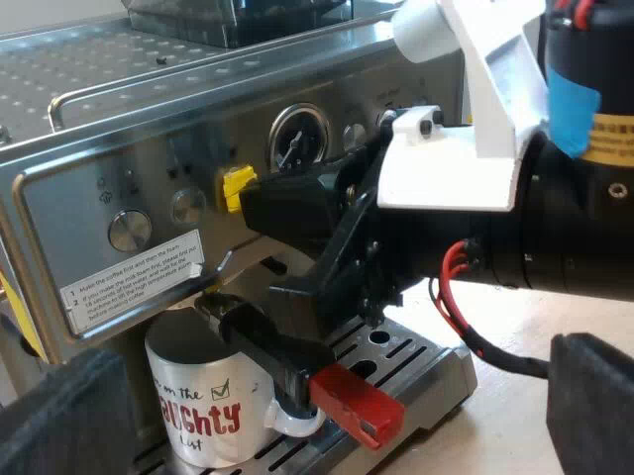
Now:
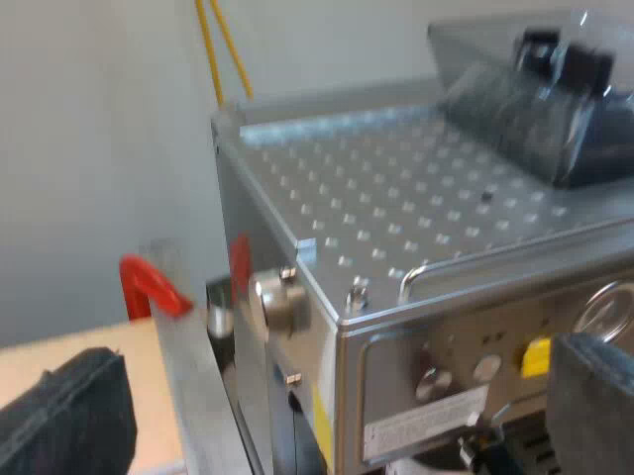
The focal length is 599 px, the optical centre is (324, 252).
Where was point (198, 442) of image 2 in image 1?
out of view
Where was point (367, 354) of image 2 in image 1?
[24, 192]
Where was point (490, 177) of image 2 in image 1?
[169, 52]
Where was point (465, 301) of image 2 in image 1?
[126, 123]
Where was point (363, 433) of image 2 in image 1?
[60, 298]
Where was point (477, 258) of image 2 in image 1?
[137, 90]
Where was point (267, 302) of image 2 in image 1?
out of view
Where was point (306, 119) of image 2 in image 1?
out of view
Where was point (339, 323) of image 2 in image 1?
out of view
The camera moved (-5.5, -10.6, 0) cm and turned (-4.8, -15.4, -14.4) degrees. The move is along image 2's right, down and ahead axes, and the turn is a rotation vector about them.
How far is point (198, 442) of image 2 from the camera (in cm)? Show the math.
Same point in image 1: out of view, so can't triangulate
Depth by eye ~ 52.2 cm
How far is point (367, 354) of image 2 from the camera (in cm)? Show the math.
Same point in image 1: (24, 192)
Lens distortion: small
Corrected for the turn = (24, 192) rotated by (4.8, 15.4, 14.4) degrees = (229, 100)
Disparity in y = 100 - 354 = -254 px
Pixels from centre = 100 - 252 = -152 px
Depth = (focal length * move down - pixels from centre * move ahead) / disparity = (599 * (-10.6) - (-152) * 0) / (-254) = (-6349.4 - 0) / (-254) = -6349.4 / (-254) = 25.0 cm
